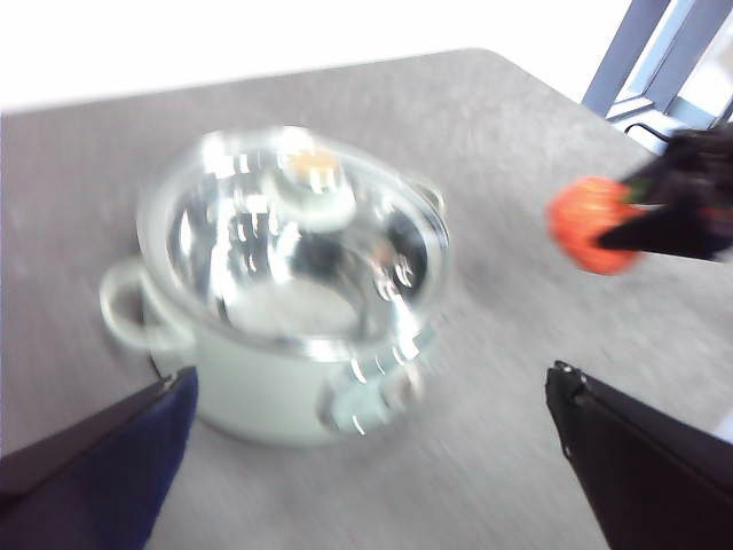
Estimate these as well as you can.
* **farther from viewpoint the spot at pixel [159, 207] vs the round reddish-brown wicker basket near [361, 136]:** can't see any round reddish-brown wicker basket
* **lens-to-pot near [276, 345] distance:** 12.9 in
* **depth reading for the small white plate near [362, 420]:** not in view
